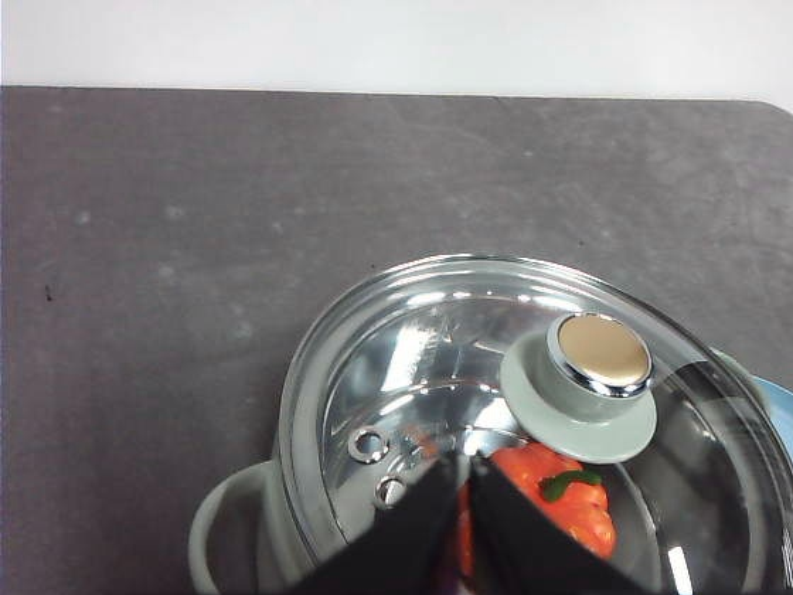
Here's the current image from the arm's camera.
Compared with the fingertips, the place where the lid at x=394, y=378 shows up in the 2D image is higher.
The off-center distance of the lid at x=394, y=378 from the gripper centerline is 35 mm left.
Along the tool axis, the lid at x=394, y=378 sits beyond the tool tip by 183 mm.
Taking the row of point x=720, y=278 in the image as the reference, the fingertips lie below it.
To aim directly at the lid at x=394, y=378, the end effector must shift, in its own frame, down.
